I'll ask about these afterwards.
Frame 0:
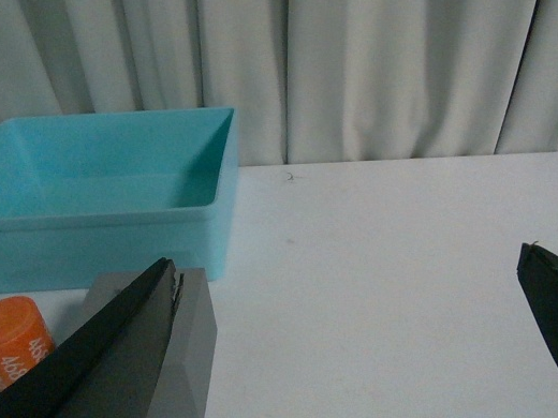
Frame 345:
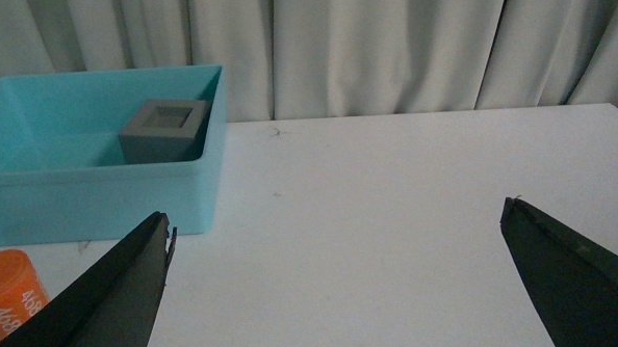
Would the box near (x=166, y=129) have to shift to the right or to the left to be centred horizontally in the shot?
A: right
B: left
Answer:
A
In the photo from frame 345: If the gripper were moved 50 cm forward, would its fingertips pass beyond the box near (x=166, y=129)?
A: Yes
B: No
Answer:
A
